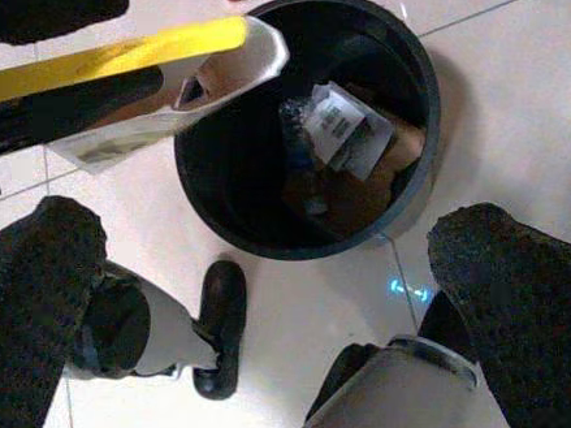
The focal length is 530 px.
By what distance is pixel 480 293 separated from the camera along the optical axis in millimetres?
91

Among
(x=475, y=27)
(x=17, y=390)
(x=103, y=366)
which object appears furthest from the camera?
(x=475, y=27)

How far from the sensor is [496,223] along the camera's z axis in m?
0.095

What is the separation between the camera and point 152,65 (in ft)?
0.746

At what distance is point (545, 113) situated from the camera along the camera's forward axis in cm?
61.1

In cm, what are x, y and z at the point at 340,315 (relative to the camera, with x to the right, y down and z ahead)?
(6.5, 12.5, 67.4)

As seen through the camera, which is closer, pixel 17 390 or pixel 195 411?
pixel 17 390

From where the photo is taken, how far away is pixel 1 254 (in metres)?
0.073

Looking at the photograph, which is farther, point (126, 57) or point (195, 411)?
point (195, 411)

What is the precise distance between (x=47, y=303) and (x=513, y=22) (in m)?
0.669

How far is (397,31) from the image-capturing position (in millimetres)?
482

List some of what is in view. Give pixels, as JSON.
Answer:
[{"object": "carton", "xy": [230, 70]}]

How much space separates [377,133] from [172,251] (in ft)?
1.103

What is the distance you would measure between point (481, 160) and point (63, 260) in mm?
608

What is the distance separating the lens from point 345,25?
1.851ft

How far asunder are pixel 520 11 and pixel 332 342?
17.93 inches

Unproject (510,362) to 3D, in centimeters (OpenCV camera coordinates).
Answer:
(3.3, 2.2, 8.3)

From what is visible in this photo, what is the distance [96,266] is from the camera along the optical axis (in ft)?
0.321
